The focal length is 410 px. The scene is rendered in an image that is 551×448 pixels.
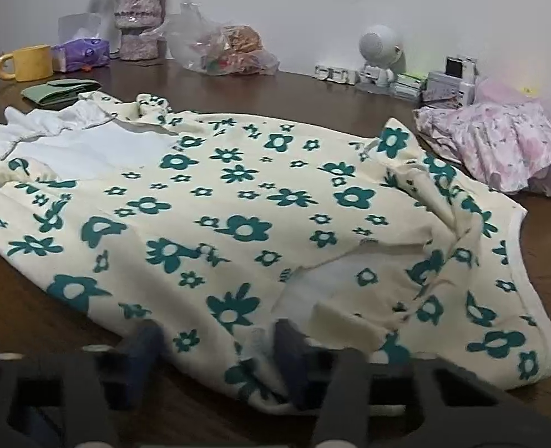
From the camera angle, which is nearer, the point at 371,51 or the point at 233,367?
the point at 233,367

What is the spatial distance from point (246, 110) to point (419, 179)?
0.305m

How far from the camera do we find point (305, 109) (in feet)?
1.864

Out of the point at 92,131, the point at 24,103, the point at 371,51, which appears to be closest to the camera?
the point at 92,131

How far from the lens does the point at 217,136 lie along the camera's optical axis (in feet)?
1.278

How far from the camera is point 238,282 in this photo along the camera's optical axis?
20.1 centimetres

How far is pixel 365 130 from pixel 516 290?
325 millimetres

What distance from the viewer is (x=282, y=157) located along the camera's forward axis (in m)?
0.355

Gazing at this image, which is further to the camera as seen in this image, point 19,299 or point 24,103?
point 24,103

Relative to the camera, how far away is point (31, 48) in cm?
78.1

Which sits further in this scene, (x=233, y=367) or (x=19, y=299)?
(x=19, y=299)

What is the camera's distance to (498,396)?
0.072 meters

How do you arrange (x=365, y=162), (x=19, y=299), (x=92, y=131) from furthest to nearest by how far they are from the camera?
(x=92, y=131)
(x=365, y=162)
(x=19, y=299)

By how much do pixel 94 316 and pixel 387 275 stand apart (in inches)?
5.78

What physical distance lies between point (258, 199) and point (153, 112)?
0.204 m

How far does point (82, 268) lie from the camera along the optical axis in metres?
0.194

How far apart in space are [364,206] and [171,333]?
0.560 ft

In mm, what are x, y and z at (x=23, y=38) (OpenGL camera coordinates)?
(-1147, 888, -1539)

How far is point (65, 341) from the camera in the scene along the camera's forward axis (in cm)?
16.4

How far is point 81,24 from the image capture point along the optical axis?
865 millimetres

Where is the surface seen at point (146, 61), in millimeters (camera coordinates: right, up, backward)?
(-324, 426, -984)

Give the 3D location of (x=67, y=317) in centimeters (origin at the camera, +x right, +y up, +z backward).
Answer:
(-9.9, -4.5, -17.7)

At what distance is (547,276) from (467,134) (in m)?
0.205
